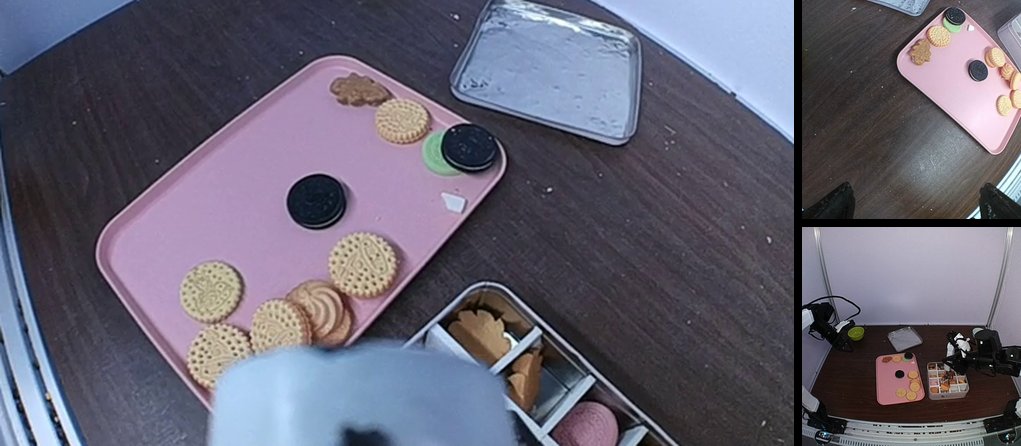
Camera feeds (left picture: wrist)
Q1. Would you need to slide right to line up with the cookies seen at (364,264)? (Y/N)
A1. N.

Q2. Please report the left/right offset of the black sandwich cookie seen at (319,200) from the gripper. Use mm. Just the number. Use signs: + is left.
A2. 66

